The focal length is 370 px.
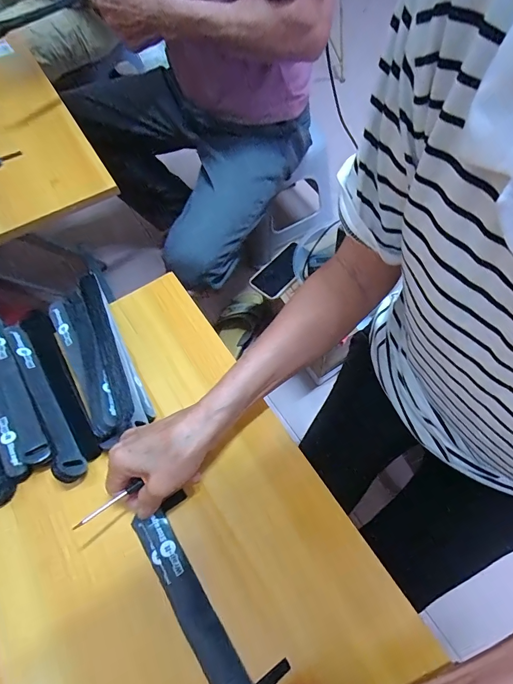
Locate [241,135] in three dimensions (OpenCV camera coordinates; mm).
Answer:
(-25, -406, 748)

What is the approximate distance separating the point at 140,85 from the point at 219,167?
0.36m

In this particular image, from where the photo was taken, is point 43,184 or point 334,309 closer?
point 334,309

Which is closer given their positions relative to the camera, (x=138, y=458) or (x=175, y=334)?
(x=138, y=458)

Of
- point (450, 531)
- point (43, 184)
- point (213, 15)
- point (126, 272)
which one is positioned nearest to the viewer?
point (450, 531)

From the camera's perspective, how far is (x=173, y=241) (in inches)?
27.21

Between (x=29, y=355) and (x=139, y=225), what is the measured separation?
0.82 m

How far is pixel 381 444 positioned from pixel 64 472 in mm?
369

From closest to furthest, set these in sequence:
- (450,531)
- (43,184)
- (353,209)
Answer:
1. (353,209)
2. (450,531)
3. (43,184)

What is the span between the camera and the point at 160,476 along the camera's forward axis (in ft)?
0.97

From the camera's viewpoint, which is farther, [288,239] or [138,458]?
[288,239]

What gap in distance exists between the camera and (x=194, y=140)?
33.97 inches

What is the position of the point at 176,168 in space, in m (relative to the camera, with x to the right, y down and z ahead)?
(-0.215, -0.474, 1.057)

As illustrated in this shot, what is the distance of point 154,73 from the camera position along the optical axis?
90.5 centimetres

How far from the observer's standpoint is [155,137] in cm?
92.8

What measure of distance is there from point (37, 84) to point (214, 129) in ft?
1.21

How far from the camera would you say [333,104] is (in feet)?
2.91

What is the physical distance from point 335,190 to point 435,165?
0.92 meters

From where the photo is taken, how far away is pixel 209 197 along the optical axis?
74.5 centimetres

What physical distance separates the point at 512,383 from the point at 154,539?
1.045 feet

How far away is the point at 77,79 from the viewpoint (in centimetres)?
128.4

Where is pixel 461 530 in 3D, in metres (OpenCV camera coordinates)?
(0.244, 0.224, 0.406)

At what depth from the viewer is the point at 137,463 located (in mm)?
306
